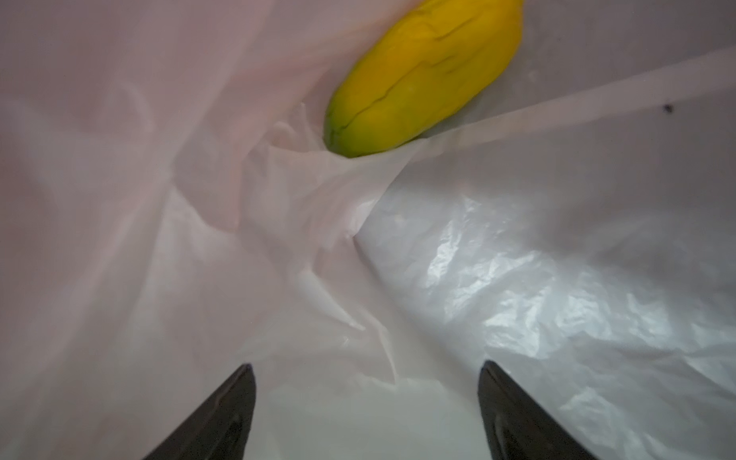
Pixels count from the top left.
camera distance point <456, 246> minus the yellow-green mango at <425, 71>: 4.0 cm.
the yellow-green mango at <425, 71> distance from point <408, 36>: 1.6 cm.
depth reading for point <451, 224>: 16.5 cm.
distance camera to point <581, 306>: 13.2 cm.
point <606, 306> to point <622, 271> dist: 1.7 cm.
closest to lens, point <409, 246> or point <606, 306>: Point <606, 306>.
